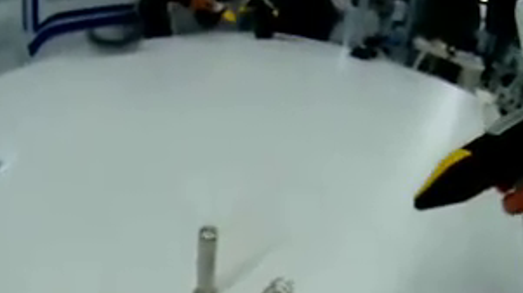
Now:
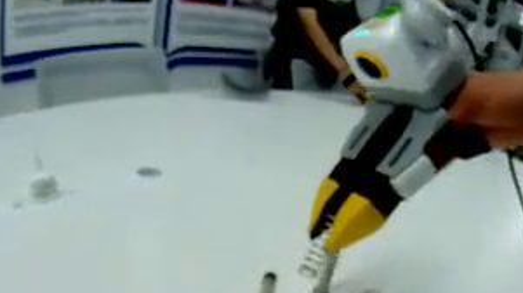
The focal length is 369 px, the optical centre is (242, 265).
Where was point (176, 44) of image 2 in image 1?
[46, 13]
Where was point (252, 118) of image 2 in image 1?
[119, 73]
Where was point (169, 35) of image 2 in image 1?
[38, 5]
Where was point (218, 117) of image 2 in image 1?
[79, 79]
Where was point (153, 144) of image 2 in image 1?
out of view
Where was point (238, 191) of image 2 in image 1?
[90, 167]
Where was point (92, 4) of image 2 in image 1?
out of view
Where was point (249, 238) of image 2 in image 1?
[99, 233]
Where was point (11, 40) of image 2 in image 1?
out of view
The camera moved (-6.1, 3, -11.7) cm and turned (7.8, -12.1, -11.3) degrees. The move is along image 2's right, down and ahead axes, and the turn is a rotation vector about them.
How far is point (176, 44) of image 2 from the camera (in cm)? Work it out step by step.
Same point in image 1: (46, 13)
Lens distortion: too large to triangulate
Depth ~ 204.3 cm
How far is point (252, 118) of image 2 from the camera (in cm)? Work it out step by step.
Same point in image 1: (119, 73)
Lens distortion: too large to triangulate
Depth ~ 90.6 cm
